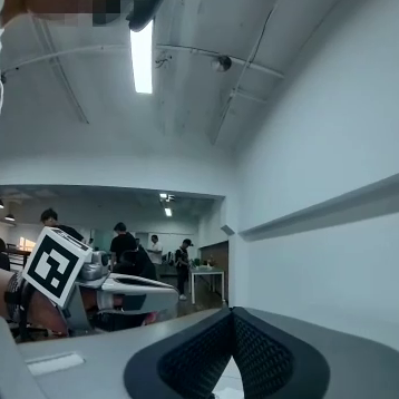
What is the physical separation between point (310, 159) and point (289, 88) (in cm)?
97.7

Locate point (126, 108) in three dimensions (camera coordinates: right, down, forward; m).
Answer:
(-1.287, -1.566, 2.771)

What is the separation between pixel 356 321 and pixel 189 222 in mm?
5299

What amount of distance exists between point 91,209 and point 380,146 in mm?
6638

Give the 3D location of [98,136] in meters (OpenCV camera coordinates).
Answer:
(-1.957, -1.232, 3.093)

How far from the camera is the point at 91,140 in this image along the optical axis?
305.0 cm

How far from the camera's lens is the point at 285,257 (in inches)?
60.84

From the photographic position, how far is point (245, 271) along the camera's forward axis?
2.54m

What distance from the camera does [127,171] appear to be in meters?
2.96

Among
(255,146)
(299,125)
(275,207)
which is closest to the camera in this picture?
(299,125)

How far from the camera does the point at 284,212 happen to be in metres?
1.44

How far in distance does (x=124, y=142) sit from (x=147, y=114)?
676 mm

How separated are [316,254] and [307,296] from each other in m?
0.40

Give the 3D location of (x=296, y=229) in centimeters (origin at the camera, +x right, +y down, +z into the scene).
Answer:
(95.4, 27.5, 144.1)

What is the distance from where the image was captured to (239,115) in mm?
2564

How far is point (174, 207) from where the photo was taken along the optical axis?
18.699 feet

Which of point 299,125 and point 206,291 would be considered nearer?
point 299,125

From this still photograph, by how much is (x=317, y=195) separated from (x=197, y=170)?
7.651 feet

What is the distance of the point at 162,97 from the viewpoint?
2.48 metres

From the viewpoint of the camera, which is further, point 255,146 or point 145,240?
point 145,240

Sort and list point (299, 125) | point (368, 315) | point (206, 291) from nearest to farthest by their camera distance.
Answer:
1. point (368, 315)
2. point (299, 125)
3. point (206, 291)

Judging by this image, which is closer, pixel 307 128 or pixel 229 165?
pixel 307 128

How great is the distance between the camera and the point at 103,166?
9.602ft
